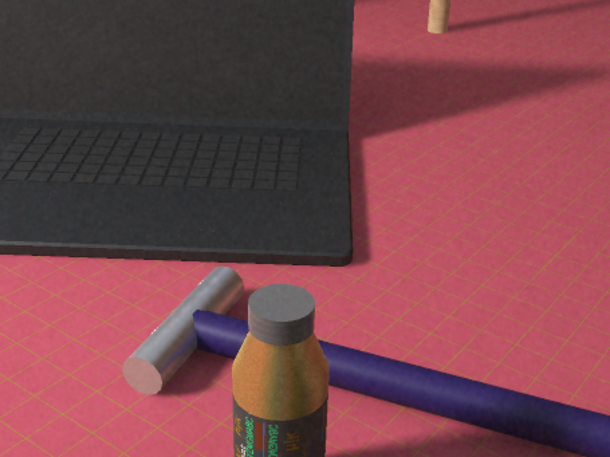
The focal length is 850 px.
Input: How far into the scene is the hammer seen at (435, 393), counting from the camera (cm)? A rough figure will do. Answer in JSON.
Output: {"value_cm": 48}
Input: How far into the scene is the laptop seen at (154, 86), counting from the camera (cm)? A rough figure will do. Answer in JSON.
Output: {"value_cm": 83}
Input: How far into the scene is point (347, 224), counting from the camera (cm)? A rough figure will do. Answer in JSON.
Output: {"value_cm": 67}
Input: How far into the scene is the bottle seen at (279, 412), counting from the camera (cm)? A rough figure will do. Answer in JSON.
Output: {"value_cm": 38}
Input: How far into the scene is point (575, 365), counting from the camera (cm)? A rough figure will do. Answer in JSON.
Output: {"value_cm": 54}
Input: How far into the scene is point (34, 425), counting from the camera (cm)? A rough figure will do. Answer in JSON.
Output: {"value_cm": 48}
